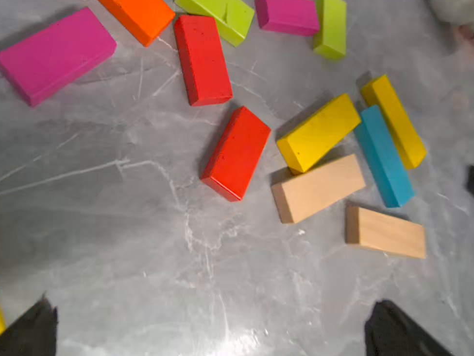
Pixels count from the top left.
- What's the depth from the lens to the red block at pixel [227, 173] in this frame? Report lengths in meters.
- 0.221 meters
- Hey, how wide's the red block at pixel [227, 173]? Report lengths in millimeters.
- 33 millimeters
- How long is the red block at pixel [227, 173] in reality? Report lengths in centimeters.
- 6.1 centimeters
